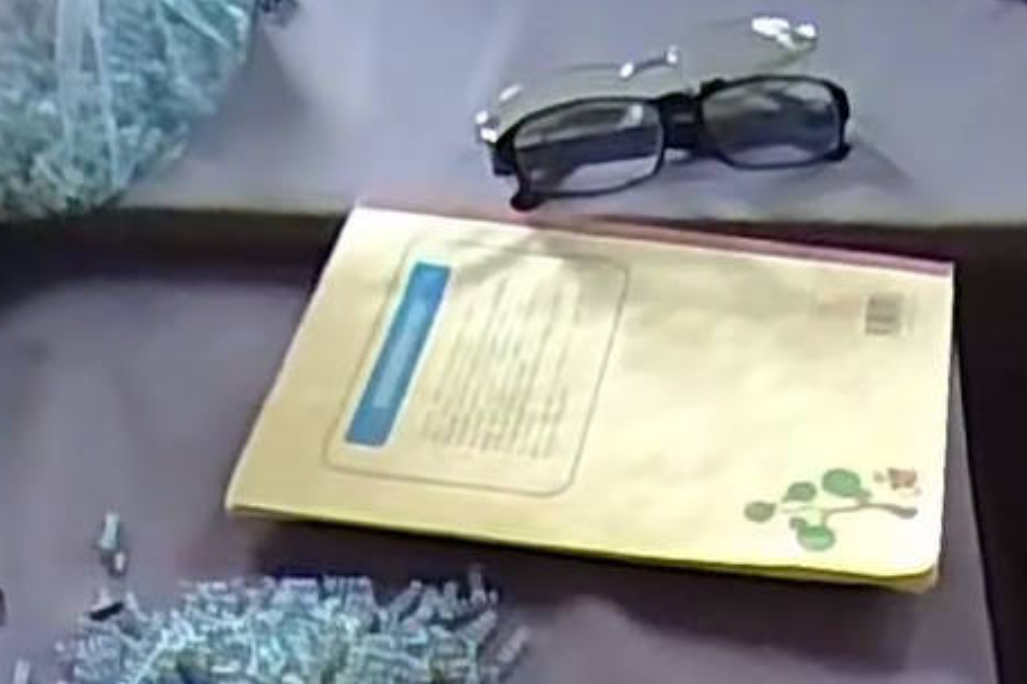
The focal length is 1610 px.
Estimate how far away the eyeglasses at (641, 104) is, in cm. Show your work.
Edge pixels: (479, 139), (838, 83)
Actual size ≈ 13.3 cm
Size in the image = √((838 - 479)² + (139 - 83)²) = 363 px
Distance from the camera = focal length · actual size / size in the image = 1610 · 13.3 / 363 = 59.0 cm
